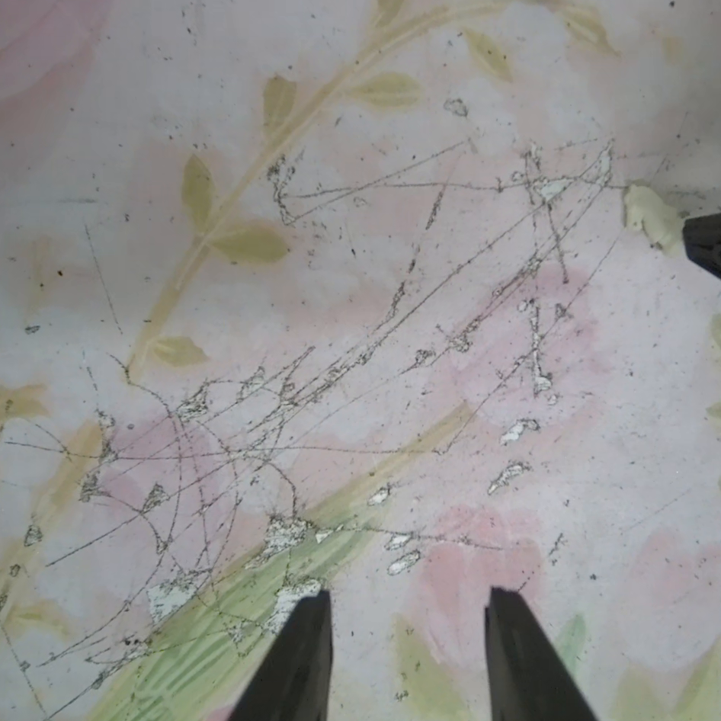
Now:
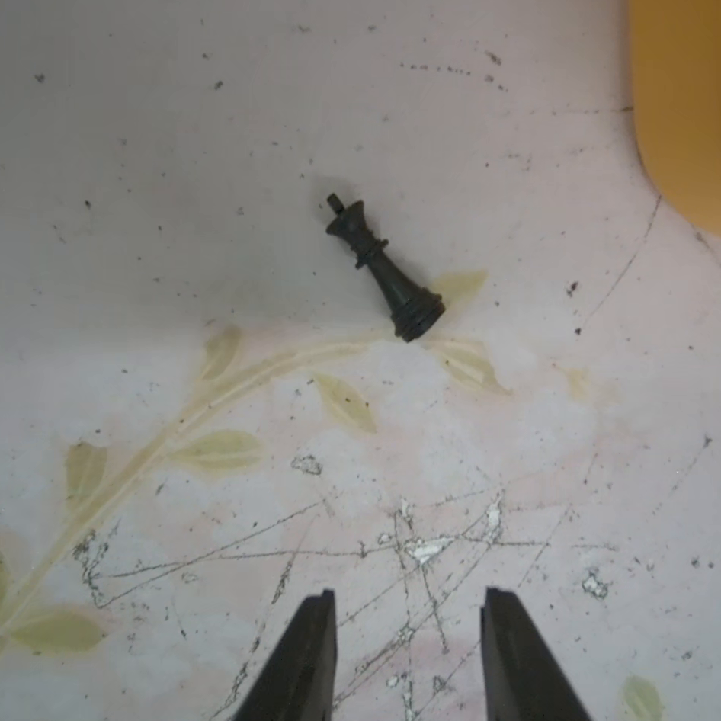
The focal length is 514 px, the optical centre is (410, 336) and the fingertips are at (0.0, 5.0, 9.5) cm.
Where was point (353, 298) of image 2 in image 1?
out of view
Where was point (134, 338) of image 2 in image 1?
out of view
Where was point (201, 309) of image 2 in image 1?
out of view
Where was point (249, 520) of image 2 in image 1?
[409, 153]
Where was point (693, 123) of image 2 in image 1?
out of view
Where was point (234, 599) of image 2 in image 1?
[395, 223]
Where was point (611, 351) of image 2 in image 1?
[698, 23]
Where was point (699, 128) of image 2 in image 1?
out of view
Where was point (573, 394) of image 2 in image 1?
[668, 58]
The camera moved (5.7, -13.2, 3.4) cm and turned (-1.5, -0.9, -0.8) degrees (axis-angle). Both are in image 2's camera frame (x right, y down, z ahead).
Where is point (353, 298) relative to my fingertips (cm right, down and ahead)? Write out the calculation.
Same point in image 1: out of view, so can't triangulate
Depth by eye: about 16.6 cm
Right of the camera = (x - centre x) * depth / focal length = (353 - 410) * 16.6 / 514 = -1.8 cm
Down from the camera = (y - centre y) * depth / focal length = (298 - 336) * 16.6 / 514 = -1.2 cm
Offset = (right, down, depth) - fingertips = (-1.8, -1.2, 16.6) - (0.0, 5.0, 9.5) = (-1.8, -6.2, 7.1) cm
Between the fingers? no
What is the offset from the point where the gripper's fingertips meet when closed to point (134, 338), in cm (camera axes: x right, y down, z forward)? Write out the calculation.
Same point in image 1: out of view, so can't triangulate
Depth by eye: about 16.1 cm
Right of the camera = (x - centre x) * depth / focal length = (134 - 410) * 16.1 / 514 = -8.6 cm
Down from the camera = (y - centre y) * depth / focal length = (338 - 336) * 16.1 / 514 = 0.1 cm
Offset = (right, down, depth) - fingertips = (-8.6, 0.1, 16.1) - (0.0, 5.0, 9.5) = (-8.6, -4.9, 6.6) cm
Between the fingers? no
